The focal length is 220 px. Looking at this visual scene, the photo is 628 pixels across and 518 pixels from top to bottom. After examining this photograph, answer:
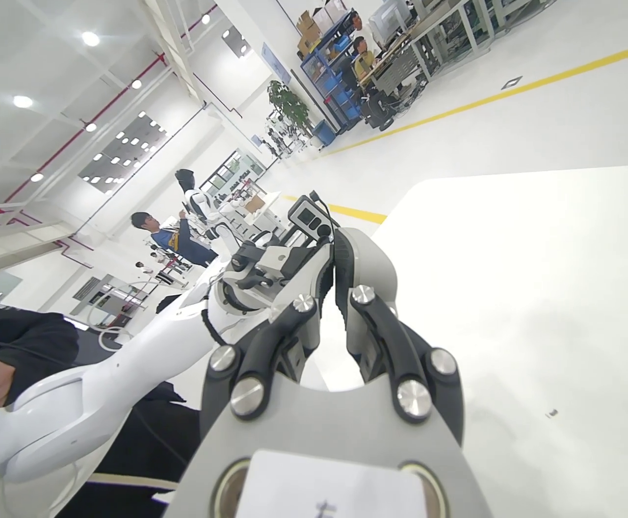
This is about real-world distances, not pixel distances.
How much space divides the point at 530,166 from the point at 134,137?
740.8cm

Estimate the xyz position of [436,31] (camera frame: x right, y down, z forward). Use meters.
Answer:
(1.520, -3.084, 3.192)

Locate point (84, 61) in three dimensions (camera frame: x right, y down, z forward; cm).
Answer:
(-440.1, -320.1, 382.1)

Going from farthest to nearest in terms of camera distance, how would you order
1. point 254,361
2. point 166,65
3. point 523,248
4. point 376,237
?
point 166,65 > point 376,237 > point 523,248 > point 254,361

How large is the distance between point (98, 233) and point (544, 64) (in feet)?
26.273

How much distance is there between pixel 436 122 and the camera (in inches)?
96.25

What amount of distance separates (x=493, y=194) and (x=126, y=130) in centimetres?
743.2

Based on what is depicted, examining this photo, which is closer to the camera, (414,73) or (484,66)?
(484,66)

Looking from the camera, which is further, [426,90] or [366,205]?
[426,90]

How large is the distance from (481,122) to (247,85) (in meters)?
6.129

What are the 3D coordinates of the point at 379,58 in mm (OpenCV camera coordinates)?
(746, -2902, 3449)

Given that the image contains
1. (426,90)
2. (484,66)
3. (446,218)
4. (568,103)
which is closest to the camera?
(446,218)

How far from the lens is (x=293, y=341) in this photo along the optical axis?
77 mm

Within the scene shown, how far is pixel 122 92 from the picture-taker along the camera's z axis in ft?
15.920

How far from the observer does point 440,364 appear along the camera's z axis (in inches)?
2.55

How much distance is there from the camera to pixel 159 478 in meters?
0.481

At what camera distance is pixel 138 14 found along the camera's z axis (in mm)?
4030

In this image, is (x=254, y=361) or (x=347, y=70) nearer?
(x=254, y=361)

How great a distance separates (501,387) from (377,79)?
4211 mm

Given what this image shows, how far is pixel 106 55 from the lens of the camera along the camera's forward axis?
4.083 m

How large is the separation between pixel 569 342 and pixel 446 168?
1842 millimetres

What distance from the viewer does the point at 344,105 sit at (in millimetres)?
4574

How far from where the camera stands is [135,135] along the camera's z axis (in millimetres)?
5235
